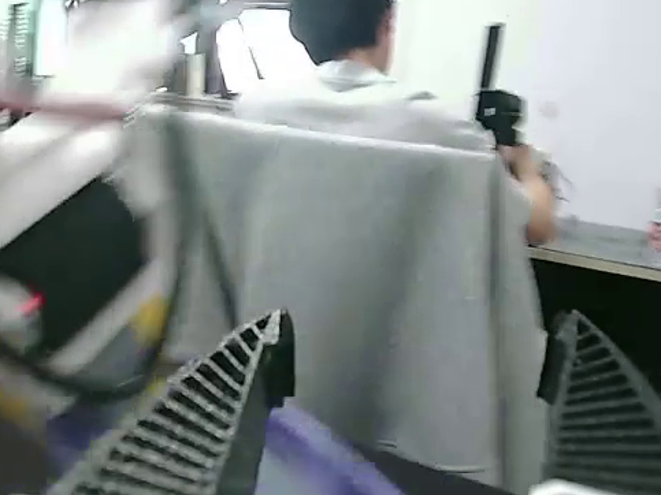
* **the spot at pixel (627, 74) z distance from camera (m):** 1.58
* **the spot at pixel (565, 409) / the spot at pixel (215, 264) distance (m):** 0.59
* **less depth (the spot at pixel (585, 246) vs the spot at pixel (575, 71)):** spot at pixel (585, 246)
